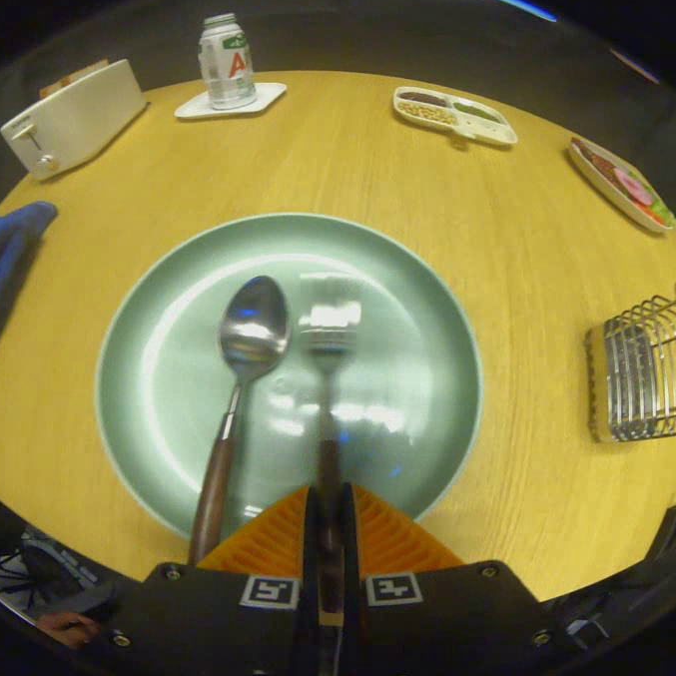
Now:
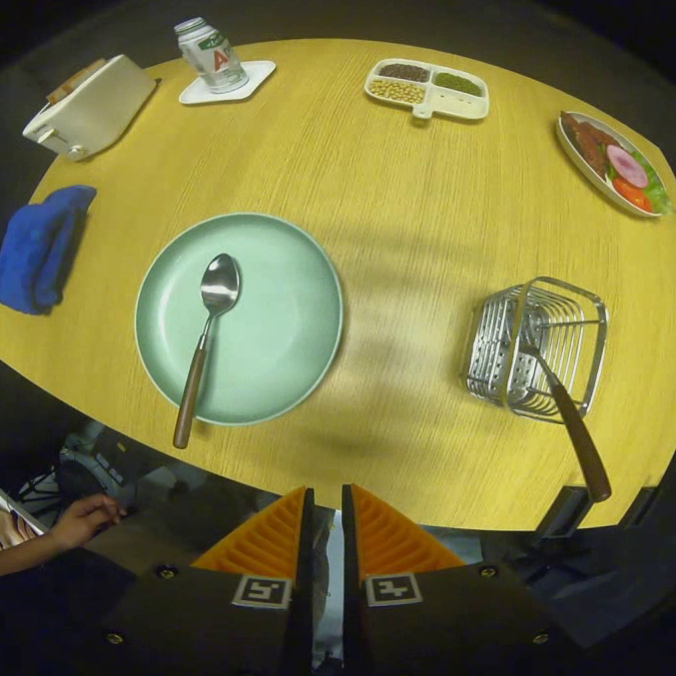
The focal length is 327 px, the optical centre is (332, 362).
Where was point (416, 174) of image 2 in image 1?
[479, 194]
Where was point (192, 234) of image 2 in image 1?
[197, 248]
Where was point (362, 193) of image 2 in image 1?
[430, 210]
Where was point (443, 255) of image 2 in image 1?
[539, 281]
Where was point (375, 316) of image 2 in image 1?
[491, 365]
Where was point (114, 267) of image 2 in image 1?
[70, 309]
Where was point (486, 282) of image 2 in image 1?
[586, 309]
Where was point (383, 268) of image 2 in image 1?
[485, 298]
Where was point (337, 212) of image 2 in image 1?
[407, 230]
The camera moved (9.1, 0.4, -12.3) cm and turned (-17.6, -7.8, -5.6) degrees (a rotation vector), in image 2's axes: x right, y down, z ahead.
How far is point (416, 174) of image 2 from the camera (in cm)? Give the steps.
Match in image 1: (479, 194)
Lens distortion: too large to triangulate
Depth by eye: about 27.8 cm
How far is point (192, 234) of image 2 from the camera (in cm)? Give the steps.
Match in image 1: (197, 248)
Lens distortion: too large to triangulate
Depth by eye: about 27.7 cm
